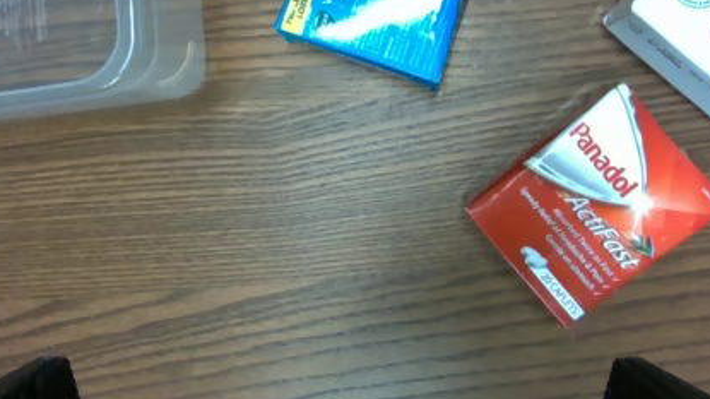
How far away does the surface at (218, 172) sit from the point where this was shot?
Depth: 11.6 inches.
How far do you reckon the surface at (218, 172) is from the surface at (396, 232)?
approx 3.9 inches
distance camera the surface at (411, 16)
Roughly 9.7 inches from the viewpoint.
